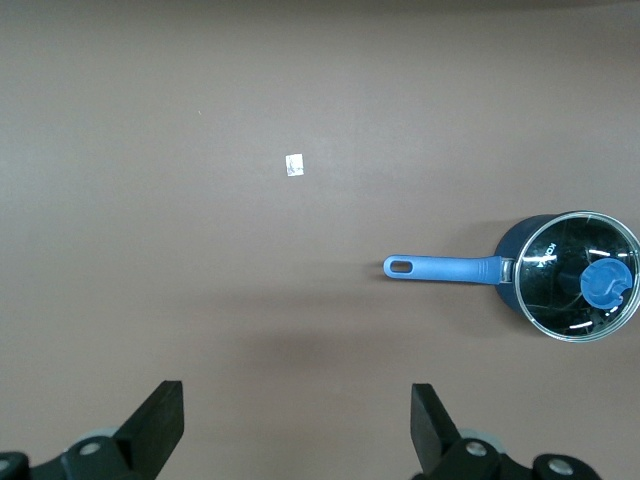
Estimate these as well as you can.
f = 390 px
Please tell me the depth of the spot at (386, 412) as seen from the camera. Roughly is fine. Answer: about 60 cm
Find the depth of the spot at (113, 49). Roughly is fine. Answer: about 56 cm
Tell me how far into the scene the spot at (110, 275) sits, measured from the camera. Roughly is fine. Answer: about 59 cm
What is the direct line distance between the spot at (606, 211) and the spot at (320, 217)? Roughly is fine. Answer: about 43 cm
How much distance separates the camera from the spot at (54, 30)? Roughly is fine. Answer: about 56 cm
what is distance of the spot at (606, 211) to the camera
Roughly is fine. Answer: about 58 cm
